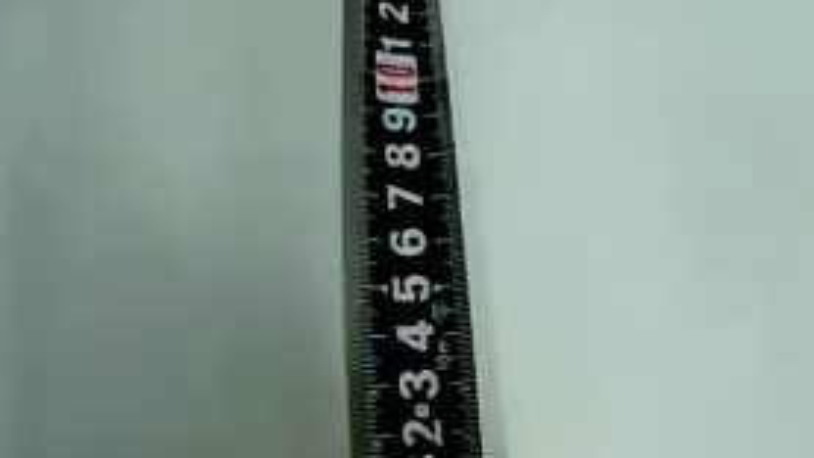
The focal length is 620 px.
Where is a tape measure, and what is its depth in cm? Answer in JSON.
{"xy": [412, 383], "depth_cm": 11.3}
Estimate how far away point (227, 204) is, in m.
0.15
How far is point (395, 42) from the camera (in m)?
0.14
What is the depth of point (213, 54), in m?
0.16
